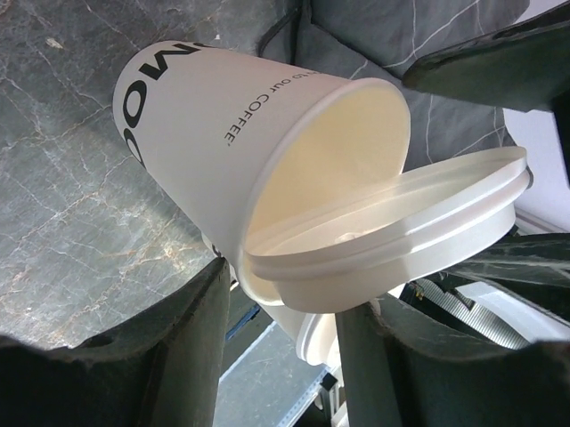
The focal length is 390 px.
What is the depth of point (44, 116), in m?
0.156
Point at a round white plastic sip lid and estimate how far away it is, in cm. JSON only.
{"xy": [419, 221], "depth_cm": 8.8}
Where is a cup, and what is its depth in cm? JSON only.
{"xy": [258, 135], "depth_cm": 11.3}
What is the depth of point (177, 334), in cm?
7.8
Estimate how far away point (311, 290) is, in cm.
9.9
